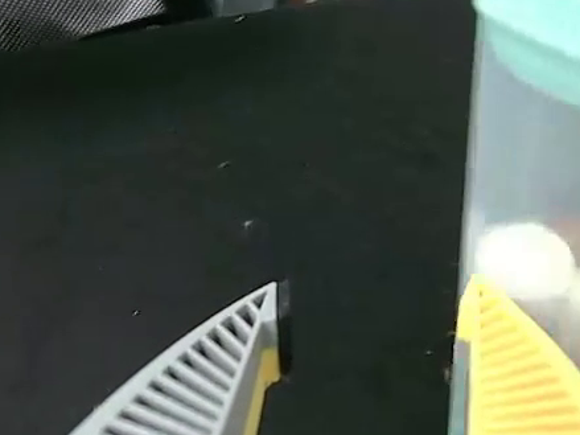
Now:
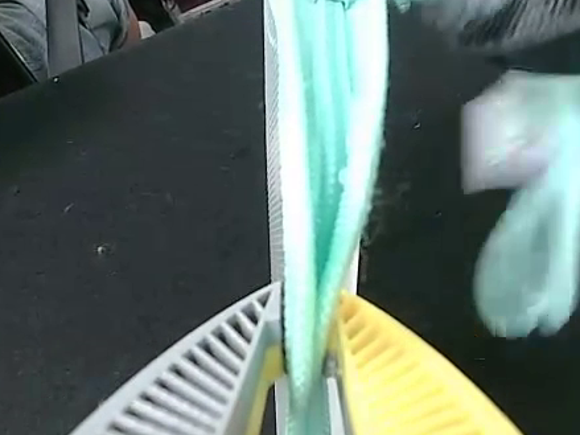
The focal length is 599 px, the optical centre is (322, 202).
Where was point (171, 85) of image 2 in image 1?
[363, 57]
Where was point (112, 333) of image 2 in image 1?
hidden
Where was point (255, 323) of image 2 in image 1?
on the gripper
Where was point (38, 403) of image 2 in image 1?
hidden
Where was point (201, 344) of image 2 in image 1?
on the gripper
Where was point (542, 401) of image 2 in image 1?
out of view
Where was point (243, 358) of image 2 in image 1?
on the gripper
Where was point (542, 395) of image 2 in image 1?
out of view
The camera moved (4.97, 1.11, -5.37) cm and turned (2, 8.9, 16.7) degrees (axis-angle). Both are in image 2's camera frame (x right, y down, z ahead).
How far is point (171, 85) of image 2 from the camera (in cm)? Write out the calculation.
Same point in image 1: (363, 57)
Lens distortion: small
Without the rotation = (363, 57) rotated by (-2, -8.9, -16.7) degrees = (231, 86)
Parallax in x = 231 − 171 = 60 px
Pixels from centre = 231 − 322 = -91 px
Depth = (focal length × move right − pixels from centre × move ahead) / parallax = (599 × 4.97 − (-91) × (-5.37)) / 60 = (2977.03 − 488.67) / 60 = 2488.36 / 60 = 41.5 cm
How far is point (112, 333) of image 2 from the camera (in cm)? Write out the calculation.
Same point in image 1: hidden, so can't triangulate
Estimated depth ≈ 31.1 cm
